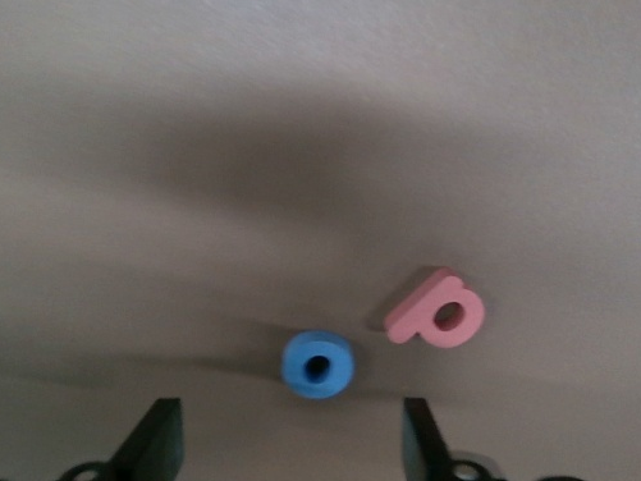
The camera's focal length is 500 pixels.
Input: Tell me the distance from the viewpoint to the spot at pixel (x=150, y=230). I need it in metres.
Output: 0.165 metres
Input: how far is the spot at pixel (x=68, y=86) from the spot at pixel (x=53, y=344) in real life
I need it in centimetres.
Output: 9.0 centimetres
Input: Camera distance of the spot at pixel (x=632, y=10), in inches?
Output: 6.0 inches
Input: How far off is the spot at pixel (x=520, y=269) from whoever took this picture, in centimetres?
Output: 17.9 centimetres
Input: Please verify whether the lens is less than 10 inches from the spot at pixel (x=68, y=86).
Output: yep
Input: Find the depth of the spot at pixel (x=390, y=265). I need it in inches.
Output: 6.9 inches
